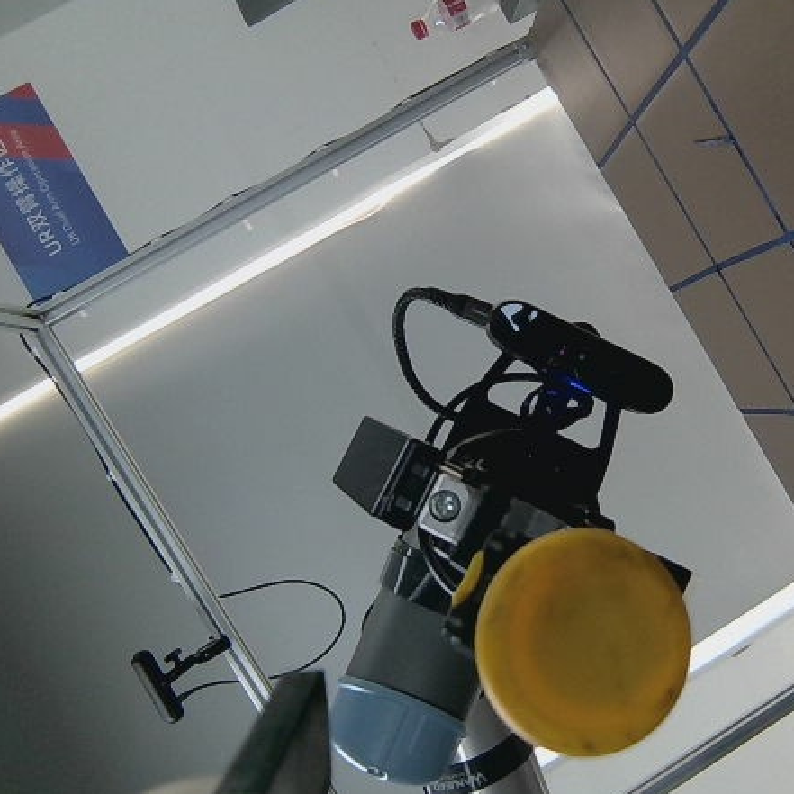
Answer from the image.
Query: Across and up/down, how far is the yellow button at 584,623 from where the TCP is pointing?
Result: right by 0.001 m, up by 0.016 m
